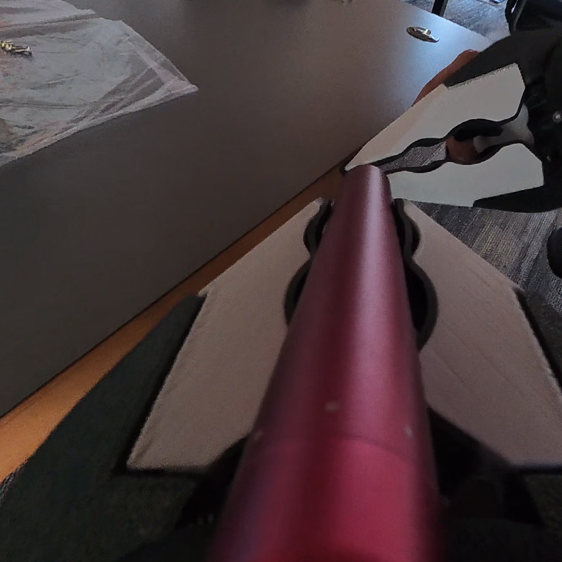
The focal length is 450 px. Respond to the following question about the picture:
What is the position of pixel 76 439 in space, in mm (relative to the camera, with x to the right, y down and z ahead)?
(-28, 23, 75)

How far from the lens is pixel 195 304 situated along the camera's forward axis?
9.6cm

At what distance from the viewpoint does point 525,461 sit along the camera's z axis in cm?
6.0

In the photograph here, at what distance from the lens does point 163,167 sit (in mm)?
241

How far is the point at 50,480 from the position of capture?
0.232ft

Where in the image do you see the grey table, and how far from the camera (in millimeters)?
(182,145), 254 millimeters

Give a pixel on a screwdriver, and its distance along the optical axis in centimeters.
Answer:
(343, 404), 5.6 centimeters

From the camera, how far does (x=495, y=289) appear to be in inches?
3.47

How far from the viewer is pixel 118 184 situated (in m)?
0.229

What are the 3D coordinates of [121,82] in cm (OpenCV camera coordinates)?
(-9.2, -12.2, 28.7)

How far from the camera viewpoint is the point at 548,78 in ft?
0.632

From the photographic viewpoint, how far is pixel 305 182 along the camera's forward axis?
0.245m

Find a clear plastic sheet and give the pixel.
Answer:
(27, 82)
